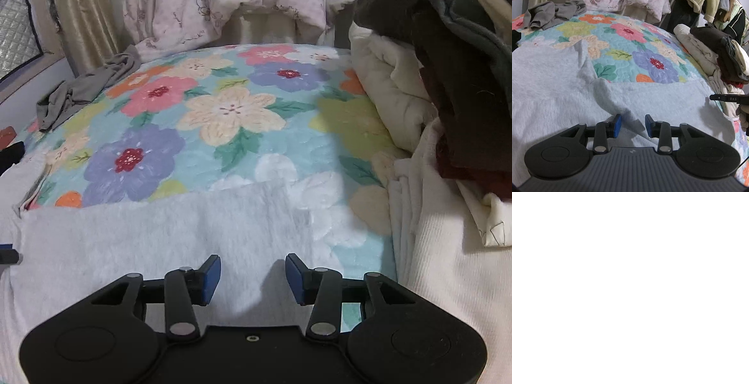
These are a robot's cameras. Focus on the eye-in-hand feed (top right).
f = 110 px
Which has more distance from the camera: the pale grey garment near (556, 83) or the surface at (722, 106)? The farther one is the surface at (722, 106).
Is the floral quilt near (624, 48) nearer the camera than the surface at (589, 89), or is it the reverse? The surface at (589, 89) sits closer.
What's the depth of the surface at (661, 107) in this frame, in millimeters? It's roughly 212 millimeters from the lens.
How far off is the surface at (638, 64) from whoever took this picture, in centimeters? It's about 28.0 centimeters away.
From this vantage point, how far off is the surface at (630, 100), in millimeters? Maybe 195 millimeters.
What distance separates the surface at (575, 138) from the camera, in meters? 0.067 meters, roughly.
